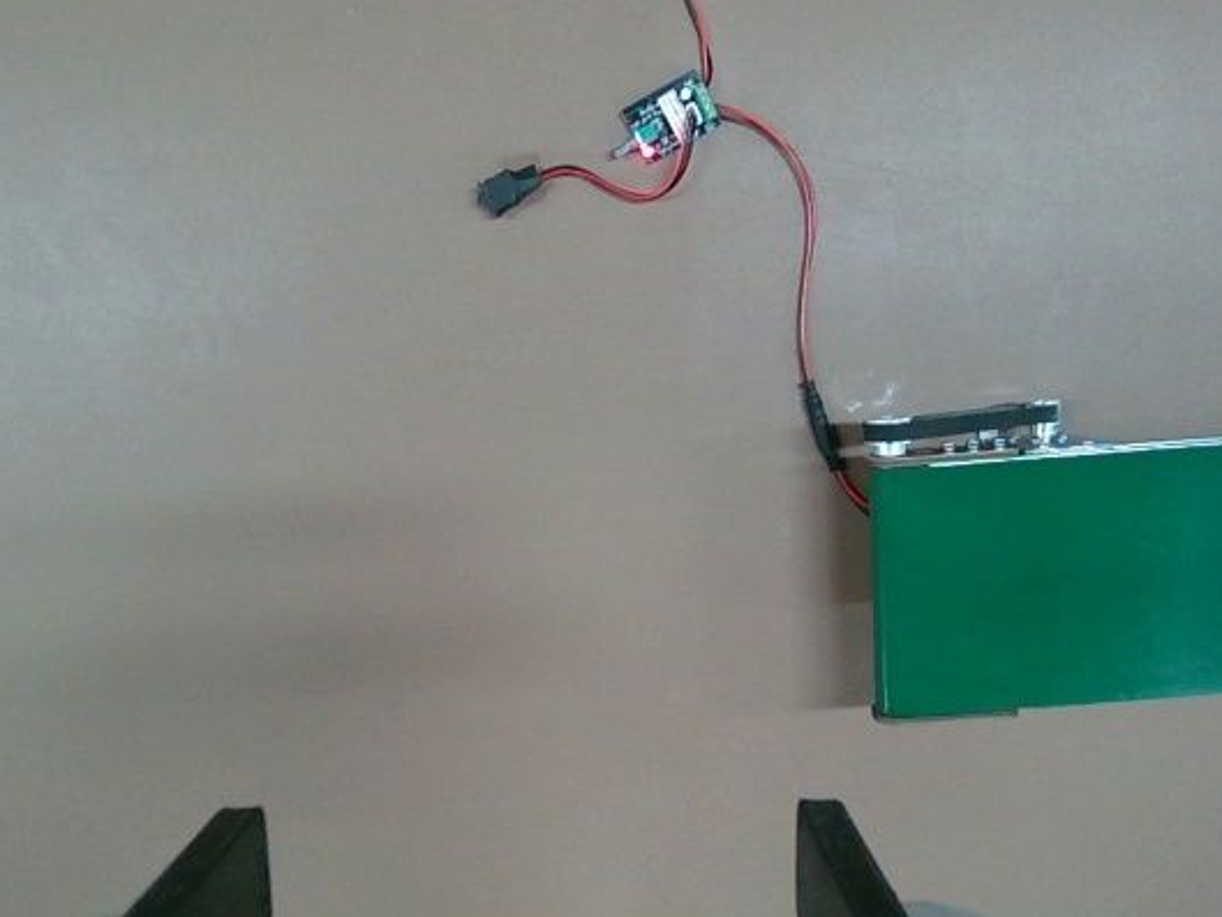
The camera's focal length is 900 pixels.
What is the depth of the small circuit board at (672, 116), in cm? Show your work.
Physical size ≈ 6.3 cm
Opposite edges: (614, 149), (709, 96)
Size in the image = √((709 − 614)² + (149 − 96)²) = 109 px
Depth = focal length × physical size ÷ size in the image = 900 × 6.3 ÷ 109 = 52.0 cm
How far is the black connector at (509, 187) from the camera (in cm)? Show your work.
Physical size ≈ 4.0 cm
Opposite edges: (482, 204), (539, 170)
Size in the image = √((539 − 482)² + (204 − 170)²) = 66 px
Depth = focal length × physical size ÷ size in the image = 900 × 4.0 ÷ 66 = 54.5 cm
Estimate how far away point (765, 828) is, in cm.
61.0
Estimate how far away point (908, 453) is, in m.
0.504
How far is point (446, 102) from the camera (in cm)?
53.4
